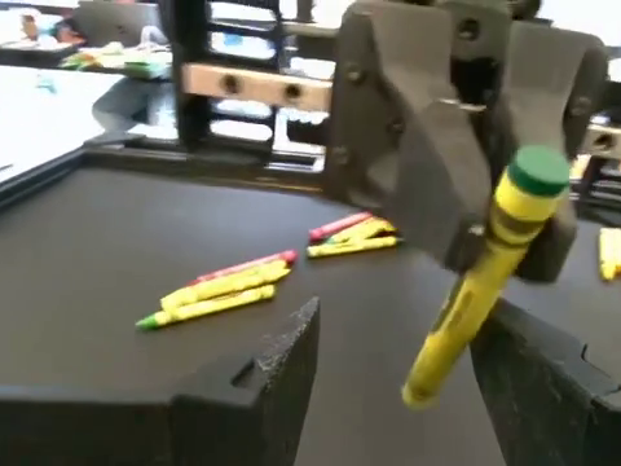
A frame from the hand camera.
How far away does the surface at <577, 431> sit from the point where this was shot? In millimetres, please. Answer in a sentence.
The camera's distance to the surface at <577, 431> comes out to 57 millimetres.
How far away does the surface at <373, 133> sit from the point where this was shot? In millimetres, please. Answer in a sentence.
The camera's distance to the surface at <373, 133> comes out to 118 millimetres.
How far away does the surface at <536, 356> sit from the point where this was shot? In millimetres, please. Answer in a sentence.
The camera's distance to the surface at <536, 356> comes out to 68 millimetres.
How far away does the surface at <89, 71> sit from the point where this was shot? In millimetres, please. Answer in a sentence.
The camera's distance to the surface at <89, 71> comes out to 1616 millimetres.
How far away does the surface at <324, 387> sit from the point where this was shot? In millimetres, please. Answer in a sentence.
The camera's distance to the surface at <324, 387> comes out to 237 millimetres.
